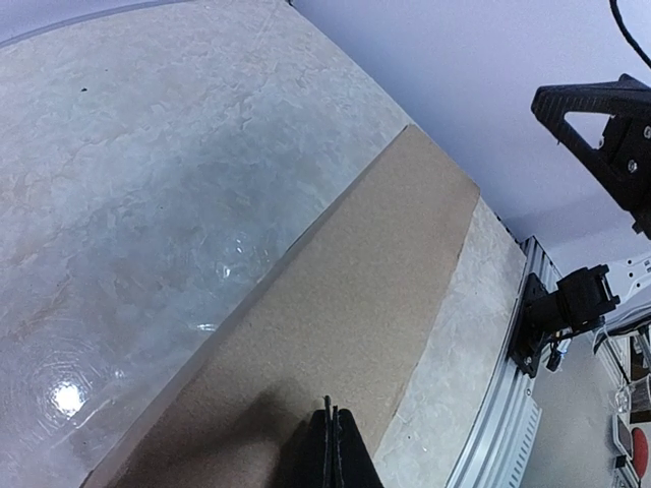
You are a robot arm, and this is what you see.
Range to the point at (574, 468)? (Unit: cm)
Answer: About 42.1 centimetres.
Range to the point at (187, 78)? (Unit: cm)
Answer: About 37.5 centimetres.
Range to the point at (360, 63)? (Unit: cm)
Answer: About 66.6 centimetres.
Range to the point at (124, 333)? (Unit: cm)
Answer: About 23.3 centimetres.
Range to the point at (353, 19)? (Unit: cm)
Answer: About 62.2 centimetres.
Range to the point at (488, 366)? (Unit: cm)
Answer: About 41.4 centimetres.
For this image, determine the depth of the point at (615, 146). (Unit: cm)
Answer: About 14.1 centimetres.
